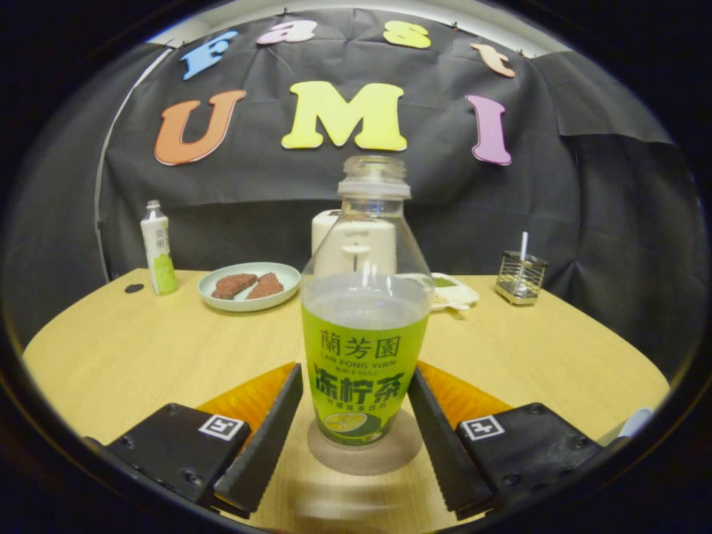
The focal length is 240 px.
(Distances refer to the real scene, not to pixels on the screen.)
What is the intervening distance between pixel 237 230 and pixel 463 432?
0.617 metres

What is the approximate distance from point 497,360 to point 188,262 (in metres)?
0.741

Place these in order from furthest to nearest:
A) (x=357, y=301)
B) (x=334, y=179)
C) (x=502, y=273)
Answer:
(x=334, y=179)
(x=502, y=273)
(x=357, y=301)

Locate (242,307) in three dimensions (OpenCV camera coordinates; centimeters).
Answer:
(-17.5, 7.1, 33.5)

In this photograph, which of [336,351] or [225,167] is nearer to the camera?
[336,351]

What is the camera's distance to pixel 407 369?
0.110 m

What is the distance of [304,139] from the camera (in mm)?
503

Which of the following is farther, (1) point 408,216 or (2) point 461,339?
(1) point 408,216

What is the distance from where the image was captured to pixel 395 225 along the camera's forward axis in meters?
0.103

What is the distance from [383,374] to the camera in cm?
10.0

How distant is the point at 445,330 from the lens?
1.046 ft

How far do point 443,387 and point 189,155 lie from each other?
75.6 centimetres

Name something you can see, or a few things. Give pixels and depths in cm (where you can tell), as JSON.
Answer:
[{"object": "single round coaster", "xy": [363, 454]}, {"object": "bottle", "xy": [363, 326], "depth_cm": 9.2}]

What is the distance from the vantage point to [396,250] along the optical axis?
10.1 cm

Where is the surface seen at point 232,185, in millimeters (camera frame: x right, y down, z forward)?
(-311, -236, 511)

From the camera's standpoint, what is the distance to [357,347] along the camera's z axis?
94 mm

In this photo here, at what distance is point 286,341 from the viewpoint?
29.1 cm

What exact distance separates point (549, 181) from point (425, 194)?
49.6 cm
